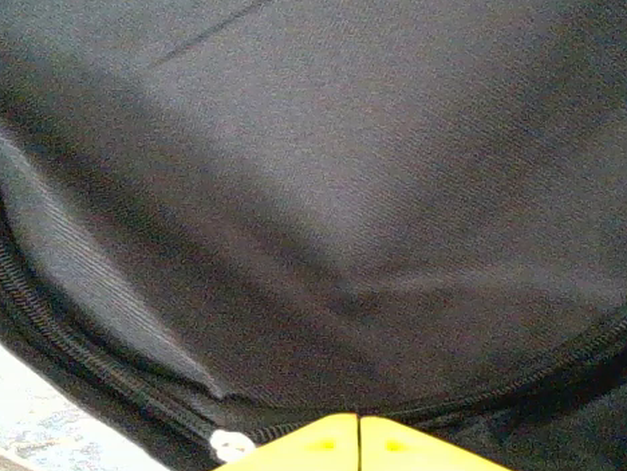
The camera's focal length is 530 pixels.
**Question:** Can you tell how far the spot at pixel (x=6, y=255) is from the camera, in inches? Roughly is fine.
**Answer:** around 7 inches

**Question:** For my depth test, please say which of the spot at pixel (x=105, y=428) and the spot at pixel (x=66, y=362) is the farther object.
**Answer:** the spot at pixel (x=105, y=428)

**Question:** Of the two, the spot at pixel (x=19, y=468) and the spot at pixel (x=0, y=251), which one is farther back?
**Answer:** the spot at pixel (x=19, y=468)

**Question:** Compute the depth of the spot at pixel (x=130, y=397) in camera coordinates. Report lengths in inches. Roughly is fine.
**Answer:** around 6 inches

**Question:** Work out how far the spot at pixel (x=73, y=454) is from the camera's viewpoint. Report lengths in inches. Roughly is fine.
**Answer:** around 13 inches

